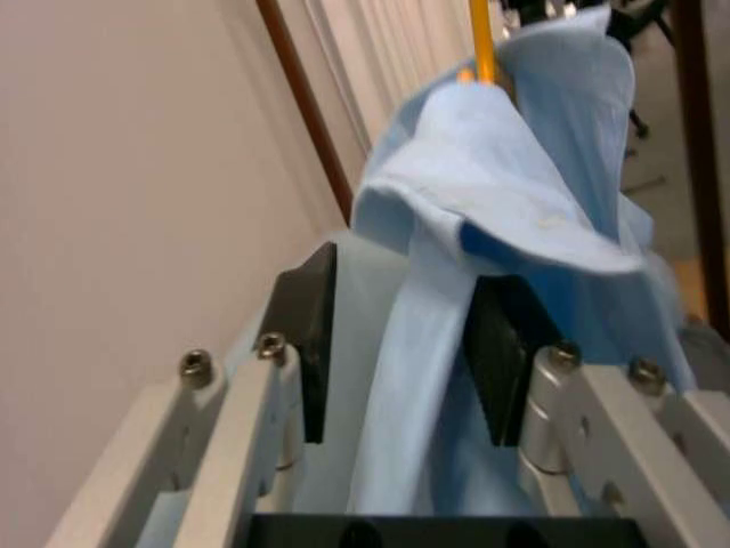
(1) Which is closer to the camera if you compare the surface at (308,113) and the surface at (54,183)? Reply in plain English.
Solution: The surface at (54,183) is closer.
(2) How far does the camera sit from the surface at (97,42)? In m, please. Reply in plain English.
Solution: Somewhere near 0.631 metres.
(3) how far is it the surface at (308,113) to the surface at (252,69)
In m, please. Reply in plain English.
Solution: Around 0.177 metres.
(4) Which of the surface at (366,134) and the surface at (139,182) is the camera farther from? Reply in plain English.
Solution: My answer is the surface at (366,134).
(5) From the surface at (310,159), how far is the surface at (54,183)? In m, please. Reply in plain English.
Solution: Best guess: 0.620 metres.
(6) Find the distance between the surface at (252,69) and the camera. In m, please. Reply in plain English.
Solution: I'd estimate 0.932 metres.
